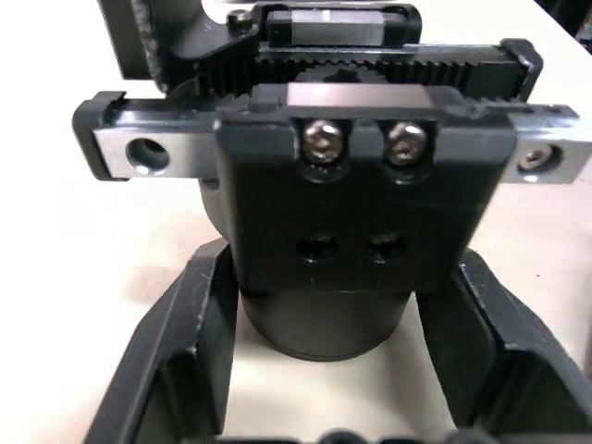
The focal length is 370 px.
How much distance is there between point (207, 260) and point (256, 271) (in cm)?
1.6

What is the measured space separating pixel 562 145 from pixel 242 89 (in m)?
0.053

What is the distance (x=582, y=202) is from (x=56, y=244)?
18.0 centimetres

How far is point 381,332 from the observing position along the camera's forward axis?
0.270ft

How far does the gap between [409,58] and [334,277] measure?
4.1 centimetres

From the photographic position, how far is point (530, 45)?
0.067 metres

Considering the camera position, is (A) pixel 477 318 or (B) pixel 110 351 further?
(B) pixel 110 351

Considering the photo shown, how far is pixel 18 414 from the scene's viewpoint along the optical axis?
7.8 centimetres

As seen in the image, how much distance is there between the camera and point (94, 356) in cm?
8.8

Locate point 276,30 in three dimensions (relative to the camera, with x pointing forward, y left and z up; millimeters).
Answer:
(66, 3, 34)

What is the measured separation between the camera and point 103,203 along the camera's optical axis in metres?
0.126

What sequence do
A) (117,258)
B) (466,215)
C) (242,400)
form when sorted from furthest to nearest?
(117,258)
(242,400)
(466,215)

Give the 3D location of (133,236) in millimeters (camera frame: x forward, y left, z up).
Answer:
(115, 50, -5)

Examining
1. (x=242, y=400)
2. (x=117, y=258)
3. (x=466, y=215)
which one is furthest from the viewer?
(x=117, y=258)

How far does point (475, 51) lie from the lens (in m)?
0.067

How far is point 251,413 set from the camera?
0.080 m

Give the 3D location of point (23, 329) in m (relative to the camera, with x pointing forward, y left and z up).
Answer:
(0.092, 0.068, -0.028)

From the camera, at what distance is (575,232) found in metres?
0.120

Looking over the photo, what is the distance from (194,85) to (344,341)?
58 millimetres

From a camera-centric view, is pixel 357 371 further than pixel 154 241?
No

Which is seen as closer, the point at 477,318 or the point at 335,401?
the point at 477,318

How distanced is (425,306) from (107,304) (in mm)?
81

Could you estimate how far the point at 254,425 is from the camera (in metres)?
0.078
